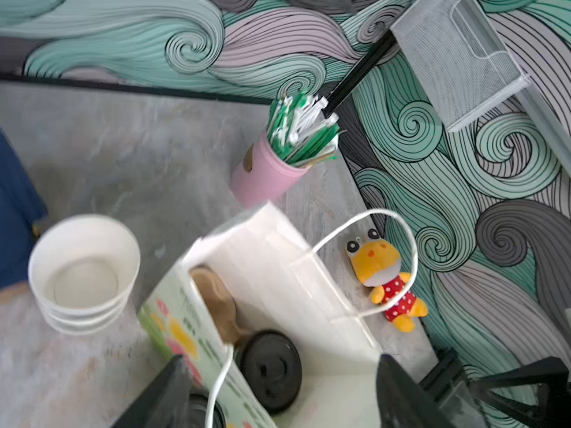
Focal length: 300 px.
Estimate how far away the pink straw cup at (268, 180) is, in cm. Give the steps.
Actual span ≈ 9.6 cm
Endpoints: (242, 160), (283, 193)
Span in the image = √((283 − 242)² + (193 − 160)²) = 53 px
Distance = focal length × actual span ÷ span in the image = 300 × 9.6 ÷ 53 = 54.3 cm
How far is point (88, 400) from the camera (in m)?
0.362
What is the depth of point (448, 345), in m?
0.776
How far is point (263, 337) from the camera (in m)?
0.356
